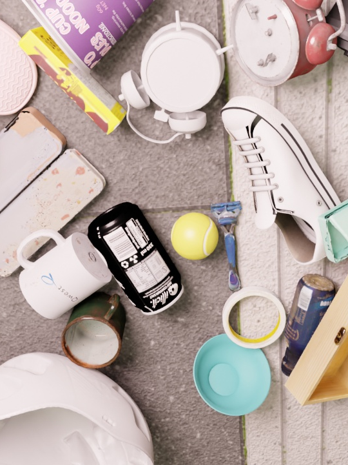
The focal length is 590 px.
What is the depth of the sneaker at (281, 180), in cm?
75.6
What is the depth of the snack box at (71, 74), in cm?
73.6
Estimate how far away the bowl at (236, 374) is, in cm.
90.1
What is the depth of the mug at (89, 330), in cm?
85.9
